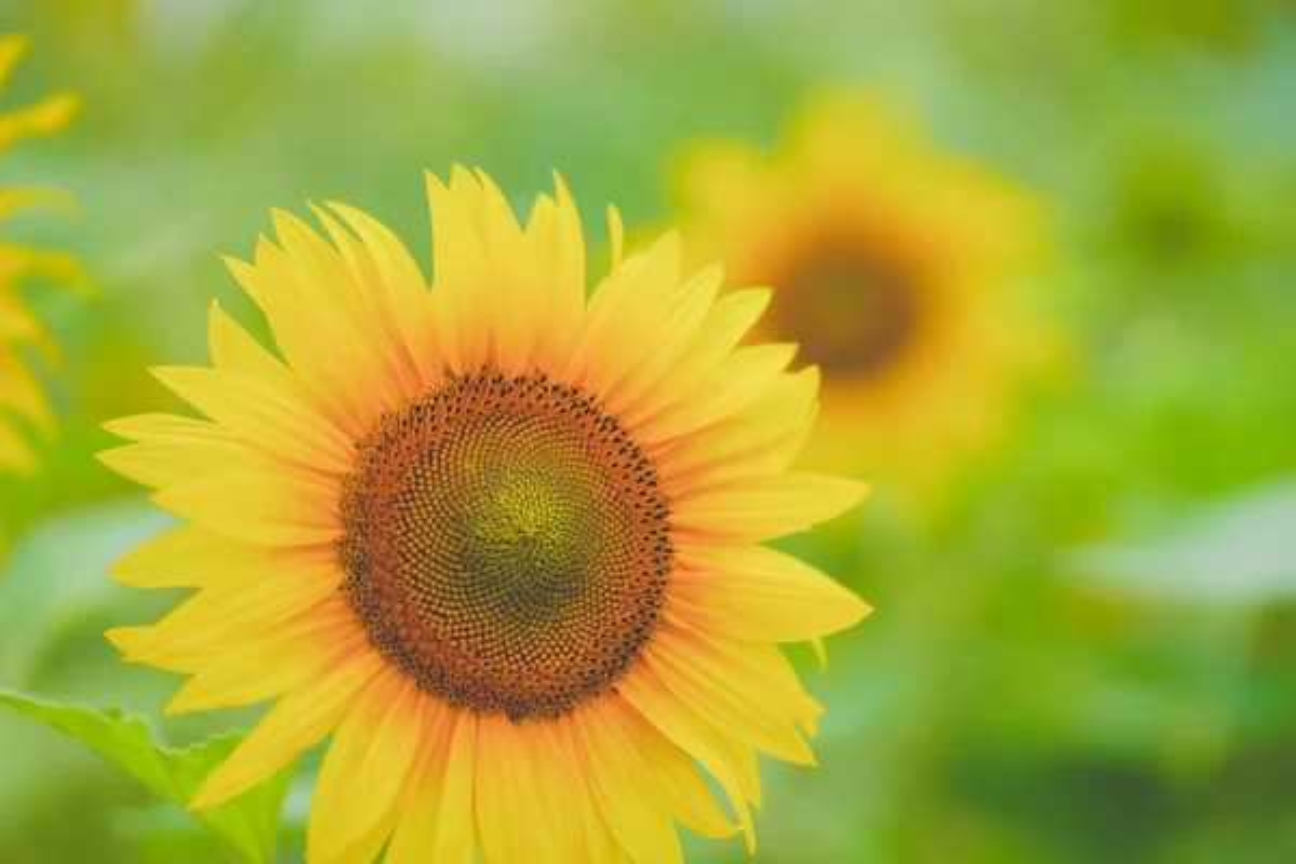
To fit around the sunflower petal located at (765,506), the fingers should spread 1.6 cm.
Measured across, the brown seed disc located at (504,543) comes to 8.1 cm.
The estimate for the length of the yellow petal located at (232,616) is 5.3 cm.
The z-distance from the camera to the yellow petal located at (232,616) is 57.9 cm.
